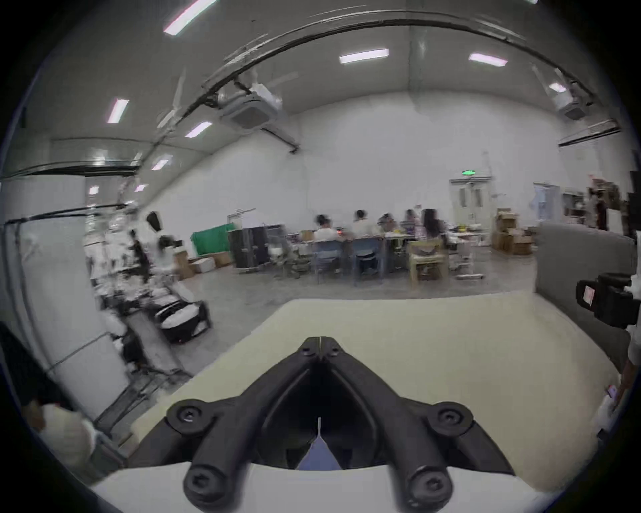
what's the real distance the point at (337, 287) to the point at (282, 149)
Measure in metres.
Straight line: 5.65 m.
How far off is the point at (250, 289) from whoever took this picture (metres)?
I'd estimate 3.72 m.
What's the depth to the point at (185, 214) (metres)?
It's about 8.80 m away.
Is the point at (337, 287) in excess of 2 m from the lens? Reply YES or NO.
YES.
